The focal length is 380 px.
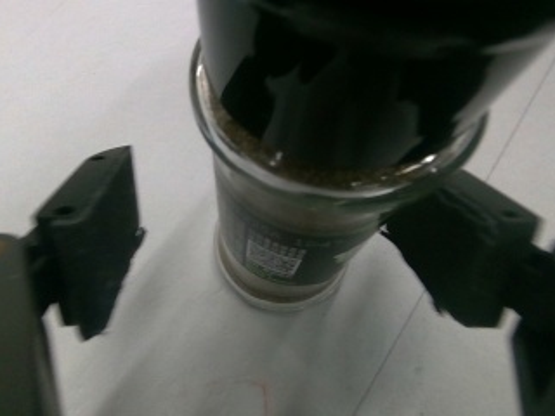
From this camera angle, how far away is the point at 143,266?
0.117m

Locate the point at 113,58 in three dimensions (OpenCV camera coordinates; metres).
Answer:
(-0.070, -0.064, 0.154)

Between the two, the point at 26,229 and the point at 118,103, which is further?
the point at 118,103

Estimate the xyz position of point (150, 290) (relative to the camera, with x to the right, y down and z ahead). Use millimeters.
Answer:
(-40, 26, 113)

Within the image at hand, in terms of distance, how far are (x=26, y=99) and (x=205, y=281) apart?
0.105 meters

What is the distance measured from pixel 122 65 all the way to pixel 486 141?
148 mm

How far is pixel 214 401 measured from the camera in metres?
0.102

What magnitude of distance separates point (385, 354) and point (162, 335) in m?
0.066

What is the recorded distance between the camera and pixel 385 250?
0.127 metres

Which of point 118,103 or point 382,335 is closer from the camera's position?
point 382,335

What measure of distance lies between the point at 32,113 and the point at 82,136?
2.4 centimetres

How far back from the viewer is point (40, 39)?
15.5cm

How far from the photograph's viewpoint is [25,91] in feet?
0.468

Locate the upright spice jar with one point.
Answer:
(290, 252)

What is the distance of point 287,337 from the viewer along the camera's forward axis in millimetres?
112

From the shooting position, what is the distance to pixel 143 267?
116 mm

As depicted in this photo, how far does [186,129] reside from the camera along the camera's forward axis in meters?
0.141
